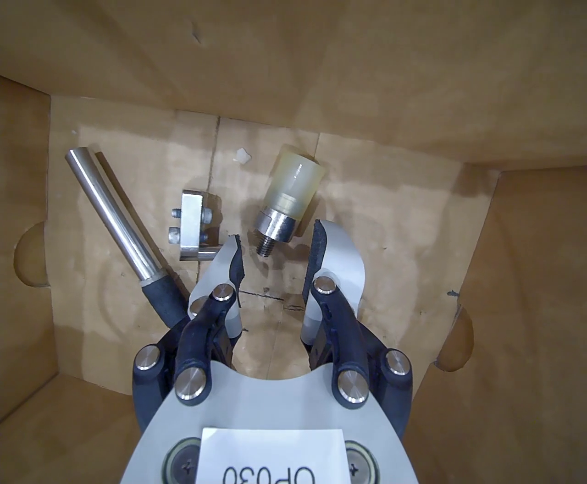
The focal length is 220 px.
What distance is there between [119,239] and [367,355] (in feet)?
0.466

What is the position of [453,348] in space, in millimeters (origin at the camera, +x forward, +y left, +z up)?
(140, -118, -74)

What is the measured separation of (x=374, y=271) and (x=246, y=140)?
0.113 meters

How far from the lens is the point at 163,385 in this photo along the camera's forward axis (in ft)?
0.218

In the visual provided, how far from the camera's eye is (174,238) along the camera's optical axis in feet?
0.406

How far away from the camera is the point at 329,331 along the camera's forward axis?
71 mm

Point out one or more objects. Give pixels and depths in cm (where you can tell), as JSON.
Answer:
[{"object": "cardboard box", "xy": [527, 274]}, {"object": "rubber bumper", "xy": [289, 196], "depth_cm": 11.5}]

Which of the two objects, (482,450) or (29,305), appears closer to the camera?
(482,450)

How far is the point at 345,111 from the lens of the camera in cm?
9.4

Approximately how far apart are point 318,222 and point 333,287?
0.043 metres

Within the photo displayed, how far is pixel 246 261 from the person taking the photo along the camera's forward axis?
0.145m

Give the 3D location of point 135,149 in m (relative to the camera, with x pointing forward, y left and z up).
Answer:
(0.134, 0.088, 0.054)

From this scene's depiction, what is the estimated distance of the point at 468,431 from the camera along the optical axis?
0.110 meters

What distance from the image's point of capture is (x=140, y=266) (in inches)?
5.24

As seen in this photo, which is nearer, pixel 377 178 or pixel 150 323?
pixel 377 178

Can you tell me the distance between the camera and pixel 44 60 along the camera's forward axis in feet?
0.283

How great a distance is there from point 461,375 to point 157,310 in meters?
0.193
